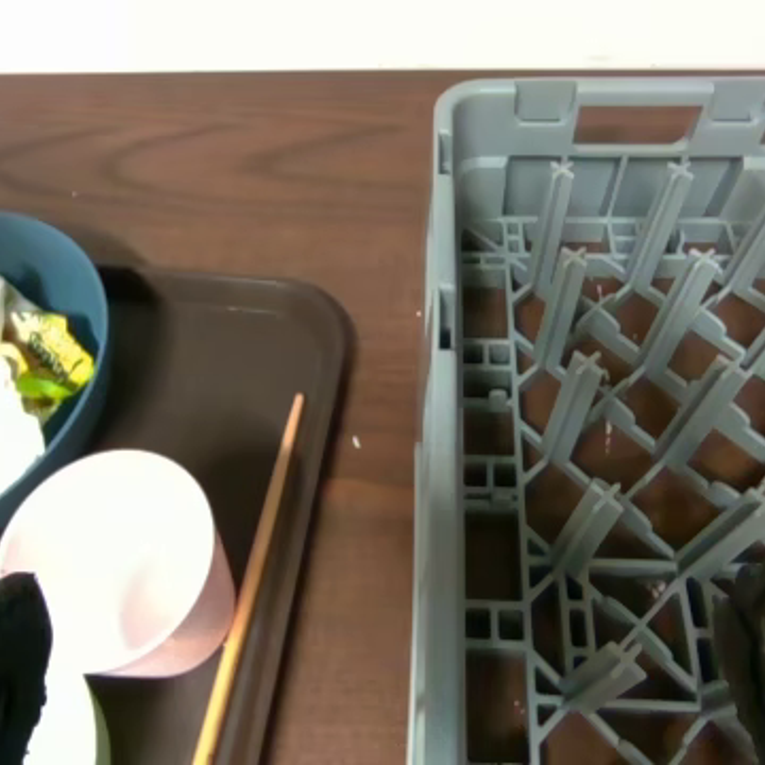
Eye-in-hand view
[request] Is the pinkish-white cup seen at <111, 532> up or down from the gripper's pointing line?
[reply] down
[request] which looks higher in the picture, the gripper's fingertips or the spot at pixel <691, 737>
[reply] the gripper's fingertips
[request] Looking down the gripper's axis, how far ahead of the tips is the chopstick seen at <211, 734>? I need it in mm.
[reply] 118 mm
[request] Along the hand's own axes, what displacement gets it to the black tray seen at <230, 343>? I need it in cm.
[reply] left: 8.0 cm; down: 7.0 cm; forward: 28.4 cm
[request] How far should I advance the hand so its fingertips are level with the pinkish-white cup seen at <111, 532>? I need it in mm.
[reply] 125 mm
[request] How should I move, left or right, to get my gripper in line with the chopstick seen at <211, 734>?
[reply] left
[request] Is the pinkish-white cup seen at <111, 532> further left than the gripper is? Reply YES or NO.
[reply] YES
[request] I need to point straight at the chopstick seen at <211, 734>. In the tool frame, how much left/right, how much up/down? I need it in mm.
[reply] left: 65 mm; down: 172 mm
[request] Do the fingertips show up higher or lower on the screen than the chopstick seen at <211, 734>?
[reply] higher
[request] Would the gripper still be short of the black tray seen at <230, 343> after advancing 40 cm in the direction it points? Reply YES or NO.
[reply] NO
